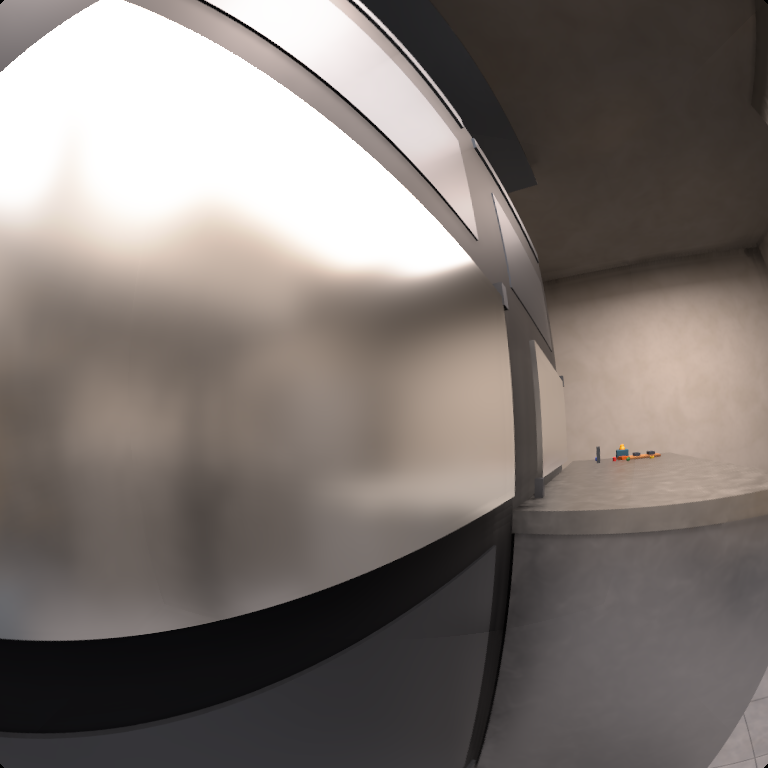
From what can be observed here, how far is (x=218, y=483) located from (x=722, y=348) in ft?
14.33

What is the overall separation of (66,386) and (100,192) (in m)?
0.09

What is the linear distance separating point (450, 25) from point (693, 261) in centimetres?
371.1

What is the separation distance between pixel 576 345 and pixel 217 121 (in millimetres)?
4003

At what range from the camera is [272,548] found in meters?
0.15

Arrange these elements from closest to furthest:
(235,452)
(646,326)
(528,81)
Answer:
(235,452)
(528,81)
(646,326)

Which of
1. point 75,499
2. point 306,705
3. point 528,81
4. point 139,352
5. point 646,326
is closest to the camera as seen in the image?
point 75,499

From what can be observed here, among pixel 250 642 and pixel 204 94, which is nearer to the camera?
pixel 204 94

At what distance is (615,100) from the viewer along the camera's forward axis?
3.693ft

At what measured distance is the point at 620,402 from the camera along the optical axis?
9.660 ft

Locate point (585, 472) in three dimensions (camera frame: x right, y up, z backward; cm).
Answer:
(85.7, -37.6, -116.6)

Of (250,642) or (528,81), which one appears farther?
(528,81)

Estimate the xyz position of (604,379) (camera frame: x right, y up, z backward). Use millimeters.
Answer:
(2491, 51, -3096)

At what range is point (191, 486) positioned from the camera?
0.401 feet

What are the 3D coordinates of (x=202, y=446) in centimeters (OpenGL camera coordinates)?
(-8.2, -2.8, -13.0)

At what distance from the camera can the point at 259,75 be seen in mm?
161

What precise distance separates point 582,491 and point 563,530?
0.860 feet

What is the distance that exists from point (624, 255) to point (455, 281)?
12.698ft

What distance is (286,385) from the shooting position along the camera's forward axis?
0.569 feet

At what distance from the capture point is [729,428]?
2046 mm

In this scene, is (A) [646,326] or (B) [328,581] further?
(A) [646,326]

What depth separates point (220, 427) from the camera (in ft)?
0.46

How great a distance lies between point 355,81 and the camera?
0.34 metres
